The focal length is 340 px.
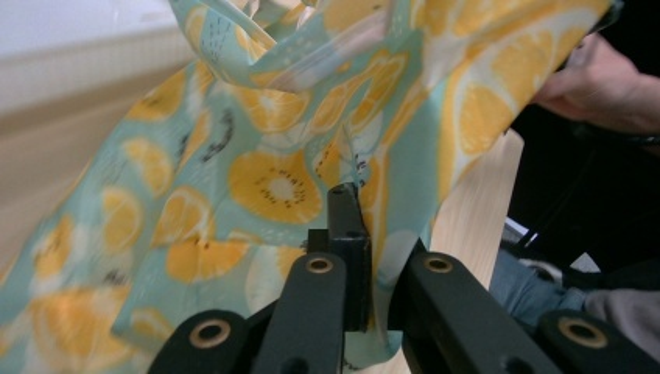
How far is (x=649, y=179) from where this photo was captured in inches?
16.52

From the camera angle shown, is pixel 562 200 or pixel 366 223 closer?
pixel 366 223

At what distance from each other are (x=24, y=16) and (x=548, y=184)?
2.136 feet

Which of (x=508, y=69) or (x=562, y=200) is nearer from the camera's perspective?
(x=508, y=69)

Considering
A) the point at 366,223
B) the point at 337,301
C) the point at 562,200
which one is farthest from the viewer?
the point at 562,200

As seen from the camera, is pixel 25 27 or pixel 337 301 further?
pixel 25 27

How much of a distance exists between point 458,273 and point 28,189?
256 mm

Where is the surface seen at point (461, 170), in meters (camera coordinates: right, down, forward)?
(0.029, -0.004, 0.075)

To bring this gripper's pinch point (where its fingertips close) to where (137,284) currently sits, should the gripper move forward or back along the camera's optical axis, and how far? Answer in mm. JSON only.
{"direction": "forward", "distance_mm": 75}

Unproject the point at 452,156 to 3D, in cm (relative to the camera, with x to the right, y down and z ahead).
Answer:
(2.7, -0.7, 7.6)

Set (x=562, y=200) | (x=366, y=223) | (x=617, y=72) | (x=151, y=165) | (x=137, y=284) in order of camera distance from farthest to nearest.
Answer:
(x=562, y=200) > (x=617, y=72) > (x=151, y=165) > (x=137, y=284) > (x=366, y=223)

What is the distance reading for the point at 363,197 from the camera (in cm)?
9.2

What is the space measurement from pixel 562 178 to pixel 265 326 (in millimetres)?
572

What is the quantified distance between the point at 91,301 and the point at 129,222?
0.049 metres

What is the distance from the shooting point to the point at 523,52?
0.253 feet

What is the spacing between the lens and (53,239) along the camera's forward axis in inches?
7.33

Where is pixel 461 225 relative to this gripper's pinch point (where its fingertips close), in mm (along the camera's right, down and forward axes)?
(129, 32, 241)

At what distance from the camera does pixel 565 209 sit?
498 mm

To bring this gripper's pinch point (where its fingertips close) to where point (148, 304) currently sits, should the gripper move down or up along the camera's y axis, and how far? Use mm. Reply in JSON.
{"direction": "down", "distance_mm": 56}

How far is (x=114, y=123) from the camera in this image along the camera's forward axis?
268mm

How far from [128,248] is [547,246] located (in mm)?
567

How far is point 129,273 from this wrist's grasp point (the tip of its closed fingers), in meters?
0.153

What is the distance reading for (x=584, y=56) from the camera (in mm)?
273

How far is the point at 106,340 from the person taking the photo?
17.1 cm

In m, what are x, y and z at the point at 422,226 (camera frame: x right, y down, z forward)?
(0.021, 0.009, 0.076)

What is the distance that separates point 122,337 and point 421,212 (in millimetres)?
176

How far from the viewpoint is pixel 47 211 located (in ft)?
0.668
